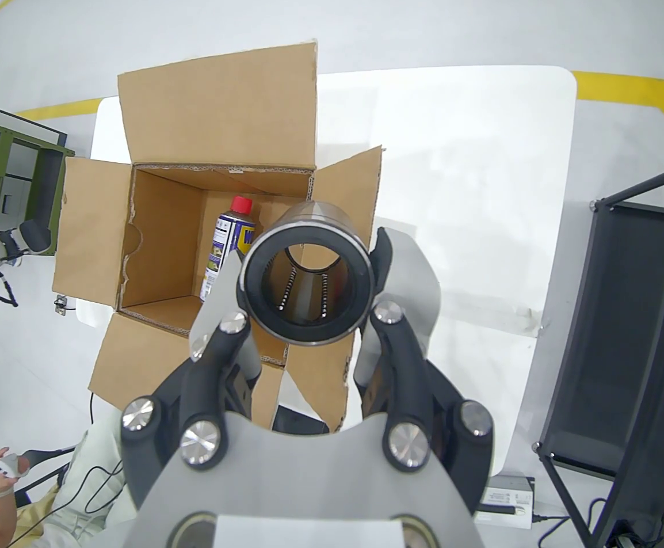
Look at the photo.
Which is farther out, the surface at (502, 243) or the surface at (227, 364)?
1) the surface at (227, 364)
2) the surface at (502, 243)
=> 2
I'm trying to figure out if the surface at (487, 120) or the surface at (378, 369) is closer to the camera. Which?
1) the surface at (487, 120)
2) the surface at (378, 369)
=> 2
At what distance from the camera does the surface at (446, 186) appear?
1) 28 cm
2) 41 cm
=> 2
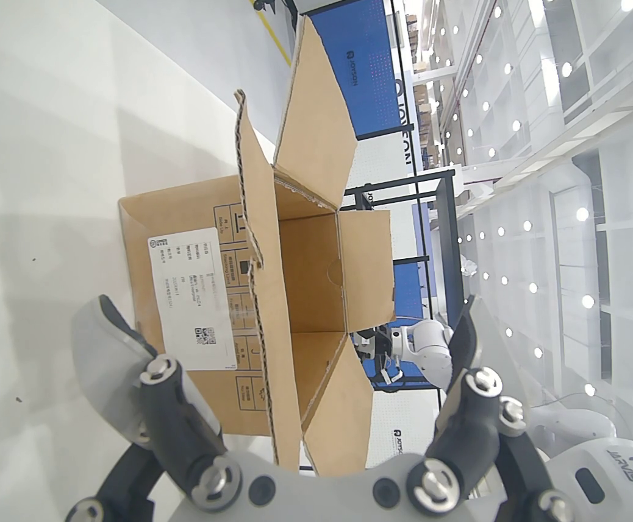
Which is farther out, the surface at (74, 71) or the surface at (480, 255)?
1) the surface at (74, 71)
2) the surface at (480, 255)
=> 2
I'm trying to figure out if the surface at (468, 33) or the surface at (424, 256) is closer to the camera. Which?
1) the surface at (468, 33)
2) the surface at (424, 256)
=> 2
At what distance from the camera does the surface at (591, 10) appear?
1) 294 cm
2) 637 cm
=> 1
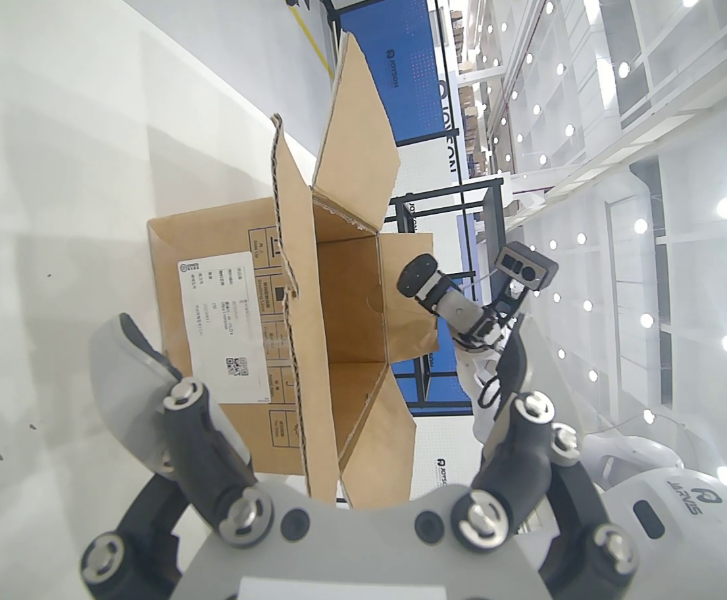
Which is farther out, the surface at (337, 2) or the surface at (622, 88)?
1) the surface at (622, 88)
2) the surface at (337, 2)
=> 1
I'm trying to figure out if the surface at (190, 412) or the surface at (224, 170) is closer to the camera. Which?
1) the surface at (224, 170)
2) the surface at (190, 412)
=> 2
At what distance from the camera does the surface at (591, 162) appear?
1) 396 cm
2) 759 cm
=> 1
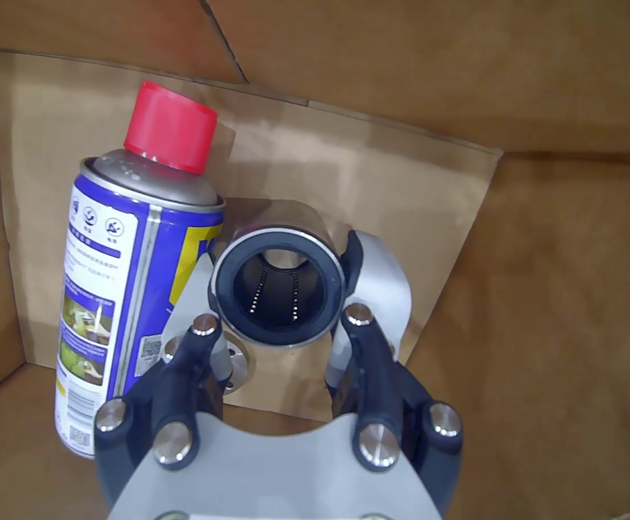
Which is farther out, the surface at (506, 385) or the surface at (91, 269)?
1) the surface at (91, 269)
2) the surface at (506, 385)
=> 2
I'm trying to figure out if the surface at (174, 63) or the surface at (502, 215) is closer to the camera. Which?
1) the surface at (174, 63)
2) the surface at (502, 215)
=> 1
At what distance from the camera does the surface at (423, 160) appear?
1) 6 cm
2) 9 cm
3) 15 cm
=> 3
